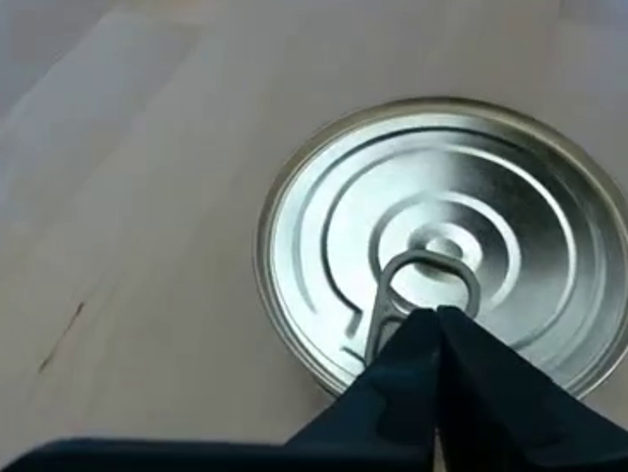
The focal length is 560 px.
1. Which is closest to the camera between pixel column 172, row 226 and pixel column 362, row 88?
Pixel column 172, row 226
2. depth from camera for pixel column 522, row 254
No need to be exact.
12 cm
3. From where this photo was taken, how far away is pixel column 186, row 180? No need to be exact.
18 cm
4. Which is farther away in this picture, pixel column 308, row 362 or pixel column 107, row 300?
Pixel column 107, row 300
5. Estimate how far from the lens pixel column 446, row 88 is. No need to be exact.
19 cm
